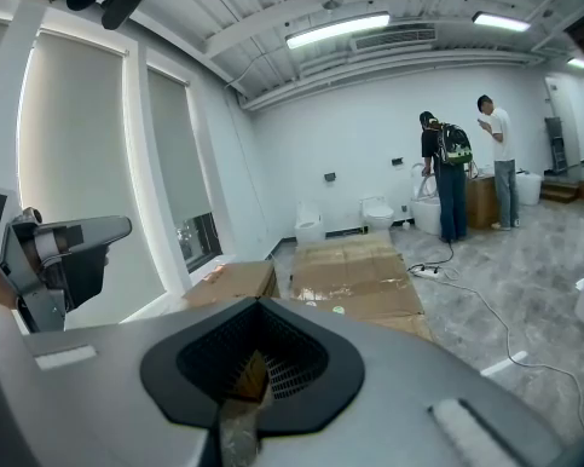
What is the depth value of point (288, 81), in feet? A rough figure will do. The camera is 8 feet from point (288, 81).
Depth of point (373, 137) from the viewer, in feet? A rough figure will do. Looks like 8 feet.
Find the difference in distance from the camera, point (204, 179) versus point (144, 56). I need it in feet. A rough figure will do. My estimate is 3 feet.
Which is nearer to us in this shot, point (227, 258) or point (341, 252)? Point (341, 252), I think.
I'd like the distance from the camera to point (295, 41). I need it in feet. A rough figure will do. The camera is 4 feet from point (295, 41).
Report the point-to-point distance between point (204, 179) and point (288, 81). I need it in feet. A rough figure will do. Looks like 8 feet.
